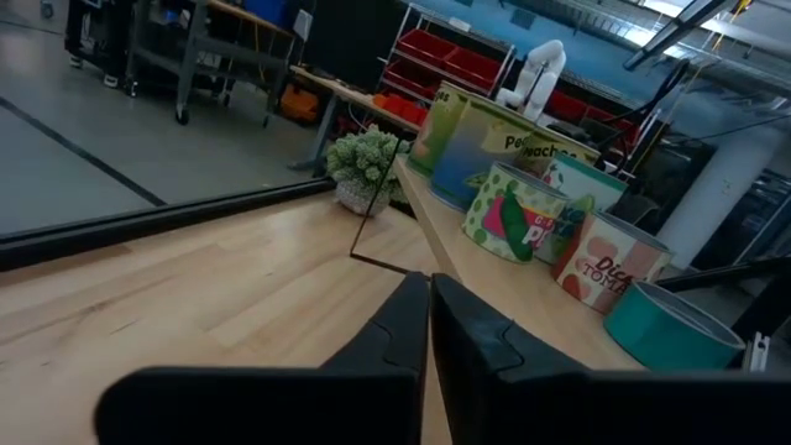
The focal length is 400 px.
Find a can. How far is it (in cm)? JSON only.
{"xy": [517, 205], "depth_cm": 28.6}
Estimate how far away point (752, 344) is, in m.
0.643
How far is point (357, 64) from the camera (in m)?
4.468
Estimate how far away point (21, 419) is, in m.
0.212
